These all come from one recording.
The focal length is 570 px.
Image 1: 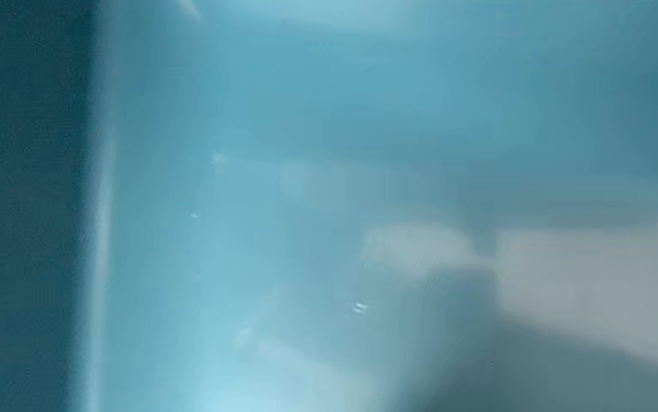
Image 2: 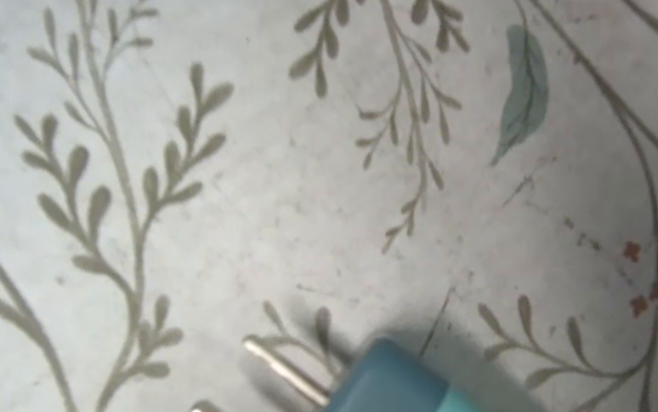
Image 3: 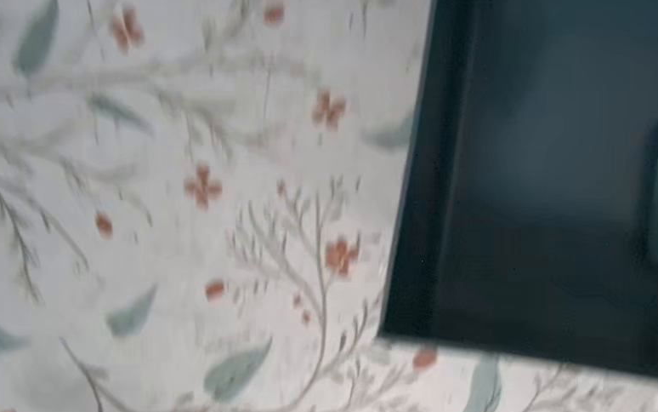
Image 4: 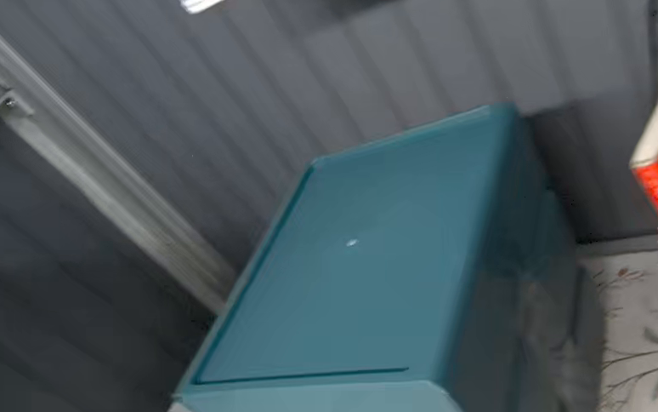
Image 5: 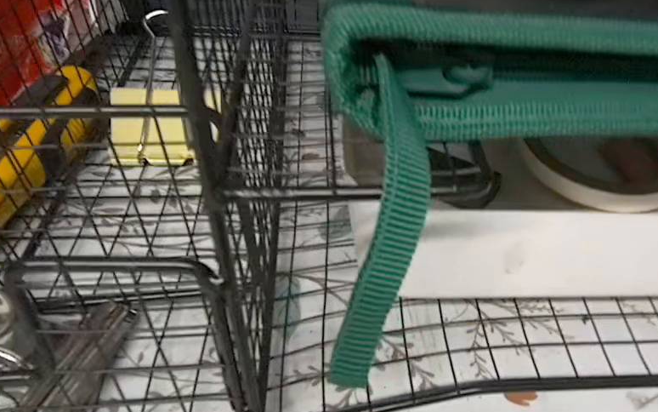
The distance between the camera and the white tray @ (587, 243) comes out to 7.5 in.
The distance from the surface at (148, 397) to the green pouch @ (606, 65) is 7.0 in.
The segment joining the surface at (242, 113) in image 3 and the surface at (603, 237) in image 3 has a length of 5.4 in.
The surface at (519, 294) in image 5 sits 8.3 in from the camera.
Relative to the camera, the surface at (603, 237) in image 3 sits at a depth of 7.2 in.
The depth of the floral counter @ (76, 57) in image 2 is 4.9 in.
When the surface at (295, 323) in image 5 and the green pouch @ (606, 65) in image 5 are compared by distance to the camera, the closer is the green pouch @ (606, 65) in image 5.
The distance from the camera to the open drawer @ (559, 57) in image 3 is 7.6 in.
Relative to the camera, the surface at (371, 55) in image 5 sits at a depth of 5.9 in.
